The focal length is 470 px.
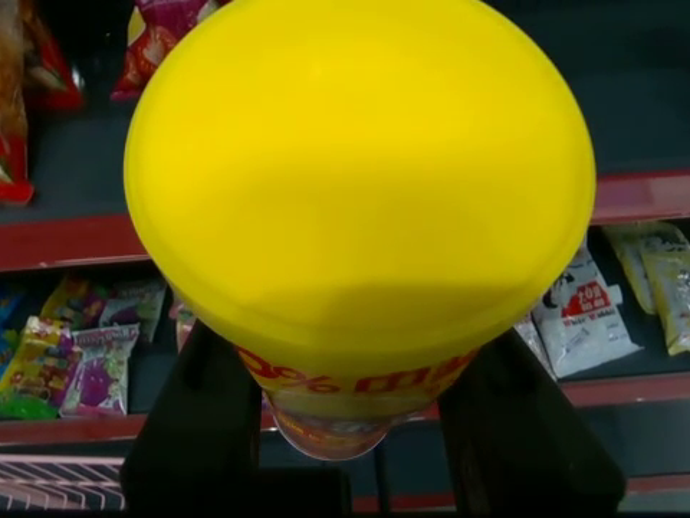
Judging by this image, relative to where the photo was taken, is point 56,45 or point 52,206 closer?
point 52,206

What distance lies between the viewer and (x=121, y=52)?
50.6 centimetres

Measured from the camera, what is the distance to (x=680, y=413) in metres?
1.08

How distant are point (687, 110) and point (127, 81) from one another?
53.0cm

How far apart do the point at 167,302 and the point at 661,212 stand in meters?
0.68

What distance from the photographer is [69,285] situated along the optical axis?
800mm

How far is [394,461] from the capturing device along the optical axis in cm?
100.3

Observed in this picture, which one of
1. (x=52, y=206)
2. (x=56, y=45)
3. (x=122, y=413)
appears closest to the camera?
(x=52, y=206)

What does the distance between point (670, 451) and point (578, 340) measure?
538 mm

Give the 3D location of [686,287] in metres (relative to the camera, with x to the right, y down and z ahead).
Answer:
(0.544, 0.045, 0.790)

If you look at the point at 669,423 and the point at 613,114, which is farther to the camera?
the point at 669,423

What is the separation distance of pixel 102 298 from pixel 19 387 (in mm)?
188

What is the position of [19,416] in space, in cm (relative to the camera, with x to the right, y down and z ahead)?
(-49.0, 23.8, 66.1)

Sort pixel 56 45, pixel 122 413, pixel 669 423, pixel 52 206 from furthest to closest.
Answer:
pixel 669 423, pixel 122 413, pixel 56 45, pixel 52 206

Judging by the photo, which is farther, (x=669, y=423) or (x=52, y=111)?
(x=669, y=423)

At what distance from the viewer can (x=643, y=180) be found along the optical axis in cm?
36.8

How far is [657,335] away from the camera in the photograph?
0.76 meters

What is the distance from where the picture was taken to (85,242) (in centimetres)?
35.5

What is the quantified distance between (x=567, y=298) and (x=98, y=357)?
73.2 centimetres

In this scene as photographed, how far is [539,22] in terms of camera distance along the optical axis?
547 millimetres

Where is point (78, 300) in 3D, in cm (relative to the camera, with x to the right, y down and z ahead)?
(-46.8, 7.2, 78.4)

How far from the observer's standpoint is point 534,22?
1.793 ft

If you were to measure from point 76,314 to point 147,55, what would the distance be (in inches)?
19.92
